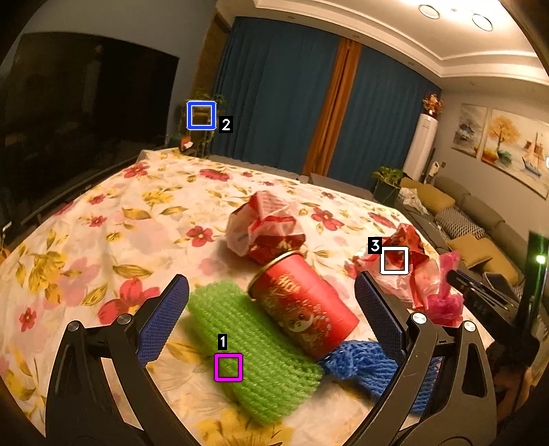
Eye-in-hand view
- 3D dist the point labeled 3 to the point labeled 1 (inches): 9.7
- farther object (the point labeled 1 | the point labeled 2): point labeled 2
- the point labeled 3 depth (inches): 9.9
